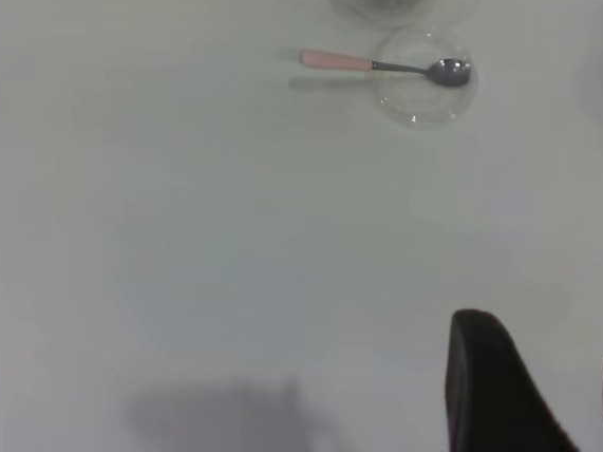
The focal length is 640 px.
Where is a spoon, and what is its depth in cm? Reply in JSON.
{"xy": [449, 72], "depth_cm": 53.0}
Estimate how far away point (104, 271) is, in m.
0.466
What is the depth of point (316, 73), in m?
0.525
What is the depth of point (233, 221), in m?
0.484
